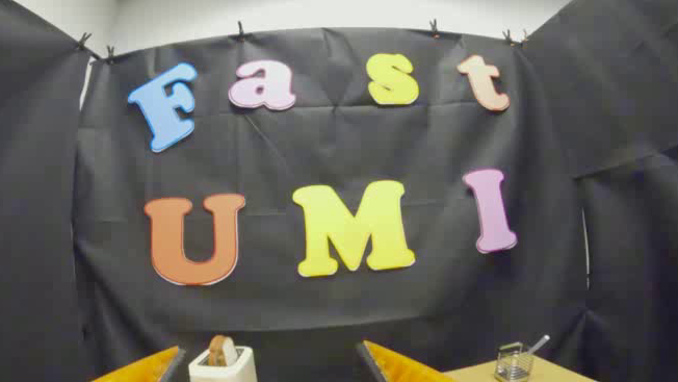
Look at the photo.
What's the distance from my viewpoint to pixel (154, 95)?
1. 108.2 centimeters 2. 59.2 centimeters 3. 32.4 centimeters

1

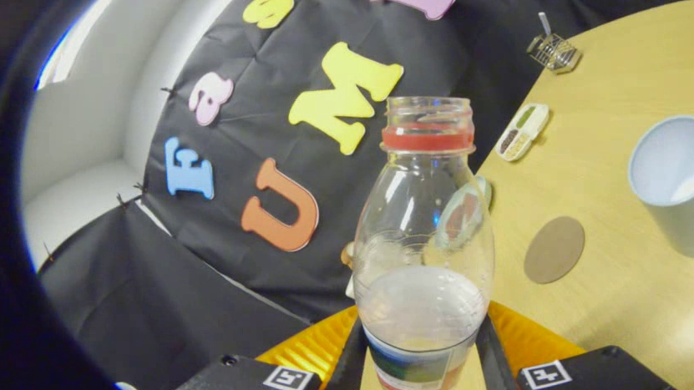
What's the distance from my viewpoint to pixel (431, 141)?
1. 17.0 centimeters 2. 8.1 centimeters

2

